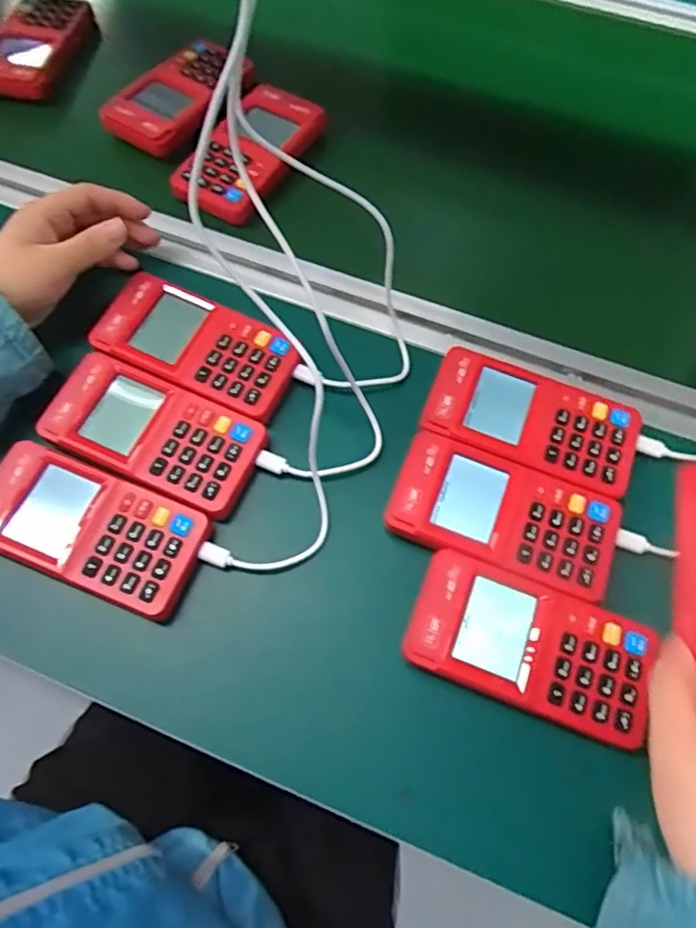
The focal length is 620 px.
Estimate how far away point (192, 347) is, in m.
0.408
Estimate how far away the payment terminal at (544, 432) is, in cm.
40.2
